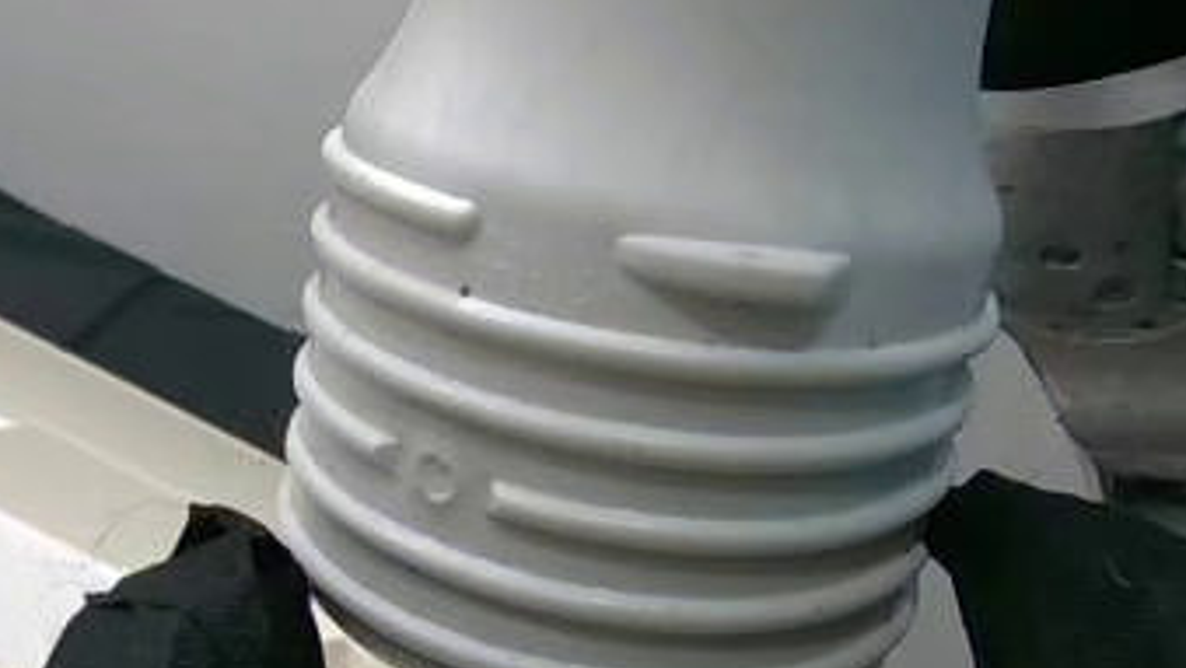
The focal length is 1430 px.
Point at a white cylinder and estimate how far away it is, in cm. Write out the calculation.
Location: (648, 313)
Opposite edges: (361, 88), (982, 170)
Span in the image = sqrt((982 - 361)^2 + (170 - 88)^2) = 626 px
Actual span ≈ 4.1 cm
Distance = focal length * actual span / span in the image = 1430 * 4.1 / 626 = 9.4 cm
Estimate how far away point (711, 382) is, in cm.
8.5
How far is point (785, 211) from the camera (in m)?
0.085
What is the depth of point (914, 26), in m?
0.089
